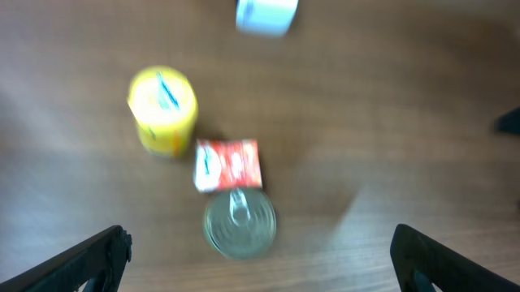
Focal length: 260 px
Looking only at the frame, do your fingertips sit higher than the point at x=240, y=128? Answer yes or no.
No
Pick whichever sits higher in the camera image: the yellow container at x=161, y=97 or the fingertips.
The yellow container at x=161, y=97
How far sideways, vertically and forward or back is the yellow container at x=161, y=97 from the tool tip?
Left by 3.3 inches / up by 0.4 inches / forward by 5.8 inches
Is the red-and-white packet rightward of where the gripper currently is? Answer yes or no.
No
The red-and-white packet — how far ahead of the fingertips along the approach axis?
7.2 inches
